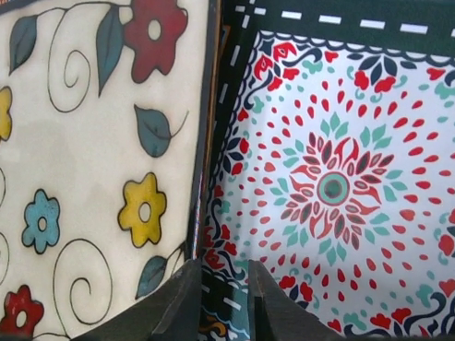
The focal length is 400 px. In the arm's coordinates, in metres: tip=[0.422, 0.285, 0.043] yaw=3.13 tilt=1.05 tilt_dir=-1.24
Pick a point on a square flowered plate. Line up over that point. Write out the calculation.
Square flowered plate: at (78, 140)
Going straight down, the gripper lands at: (246, 269)
Gap right in the image ≈ -0.093 m
Gap up in the image ≈ 0.065 m
Image right, in the arm's axes = (cos(yaw), sin(yaw)) = (cos(3.13), sin(3.13)) = (-1.000, 0.012)
Image up, in the arm's axes = (-sin(yaw), cos(yaw)) = (-0.012, -1.000)
Move = gap right × image right + gap up × image up = -0.093 × (-1.000, 0.012) + 0.065 × (-0.012, -1.000) = (0.092, -0.066) m
Target = tip + move = (0.422, 0.285) + (0.092, -0.066) = (0.514, 0.219) m
Length of the move = √(0.092² + (-0.066)²) = 0.113 m
Lined up to begin with (within 0.02 m)? 0.113 ≥ 0.02, so no
